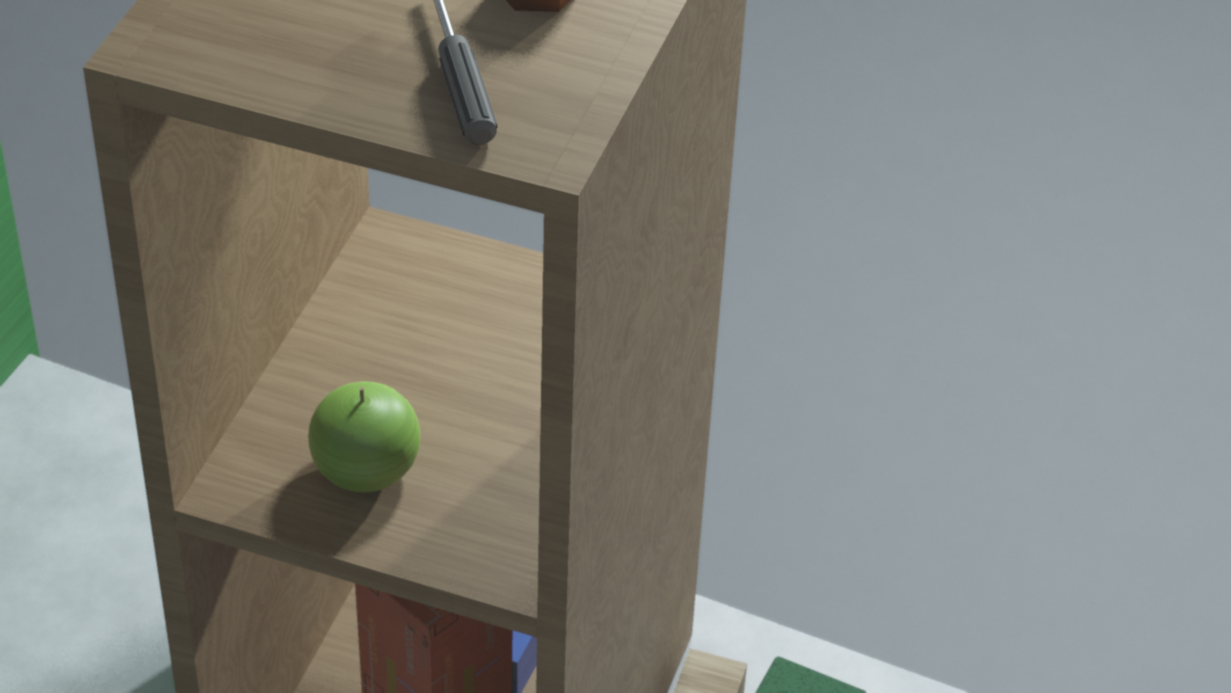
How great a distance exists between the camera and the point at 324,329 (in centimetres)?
154.6

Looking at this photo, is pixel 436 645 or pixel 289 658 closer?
pixel 436 645

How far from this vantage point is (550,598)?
1.375 metres

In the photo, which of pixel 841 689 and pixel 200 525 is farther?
pixel 841 689

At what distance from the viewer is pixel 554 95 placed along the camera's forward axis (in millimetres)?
1217

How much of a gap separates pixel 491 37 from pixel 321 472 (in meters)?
0.313

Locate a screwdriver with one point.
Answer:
[465,83]

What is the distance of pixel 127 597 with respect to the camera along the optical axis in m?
1.818

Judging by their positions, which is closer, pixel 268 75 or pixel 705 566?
pixel 268 75

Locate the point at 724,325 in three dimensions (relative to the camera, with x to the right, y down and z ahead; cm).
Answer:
(13.9, -2.6, 324.5)

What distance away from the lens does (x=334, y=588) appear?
1.769 m

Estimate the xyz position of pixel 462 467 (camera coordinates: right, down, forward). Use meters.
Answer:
(-0.089, 0.070, 1.470)

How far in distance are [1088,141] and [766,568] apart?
3.031 ft

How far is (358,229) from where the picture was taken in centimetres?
161.1

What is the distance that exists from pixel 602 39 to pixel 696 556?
578 mm

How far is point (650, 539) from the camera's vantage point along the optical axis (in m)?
1.559

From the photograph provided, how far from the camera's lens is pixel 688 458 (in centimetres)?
161.1

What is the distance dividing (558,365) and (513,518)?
217mm
